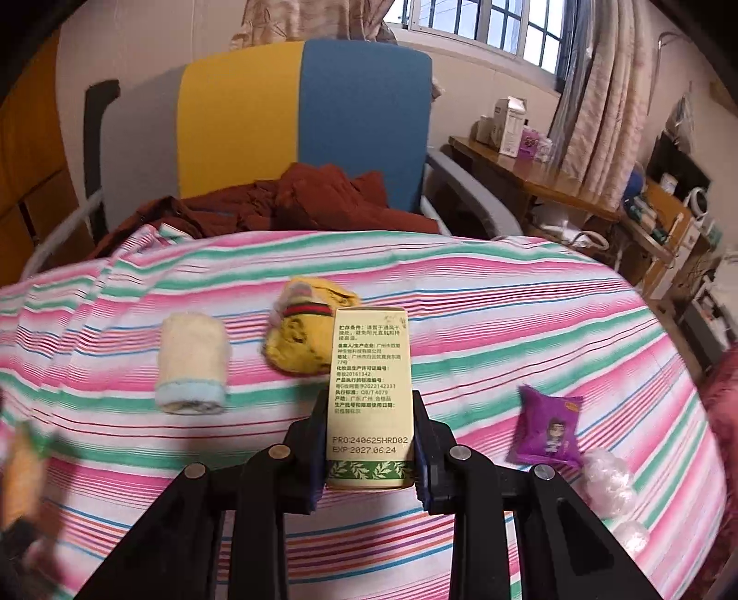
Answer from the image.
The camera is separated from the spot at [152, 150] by 55.1 centimeters.
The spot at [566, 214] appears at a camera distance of 68.5 centimeters.
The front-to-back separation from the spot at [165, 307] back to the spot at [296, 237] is 8.0 centimeters.
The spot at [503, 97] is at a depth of 78.6 centimeters.
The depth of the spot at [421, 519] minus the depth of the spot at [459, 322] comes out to -10.9 centimeters.
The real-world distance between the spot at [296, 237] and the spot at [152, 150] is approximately 75.6 centimeters.
